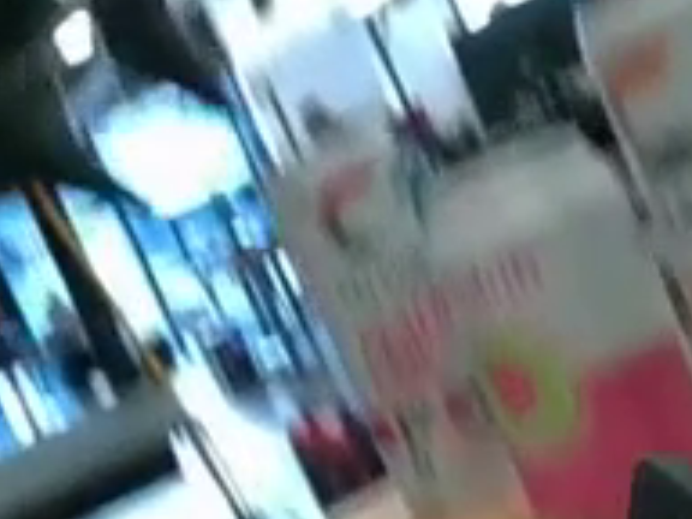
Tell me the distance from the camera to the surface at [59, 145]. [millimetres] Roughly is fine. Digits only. 467
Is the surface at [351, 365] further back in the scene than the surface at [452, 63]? No
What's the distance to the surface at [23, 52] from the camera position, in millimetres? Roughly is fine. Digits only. 475
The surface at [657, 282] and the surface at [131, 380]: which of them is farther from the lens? surface at [131, 380]
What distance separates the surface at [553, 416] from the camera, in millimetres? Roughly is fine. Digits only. 374
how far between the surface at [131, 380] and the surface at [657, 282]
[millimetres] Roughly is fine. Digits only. 1238
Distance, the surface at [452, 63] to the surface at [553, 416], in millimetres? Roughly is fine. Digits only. 4719
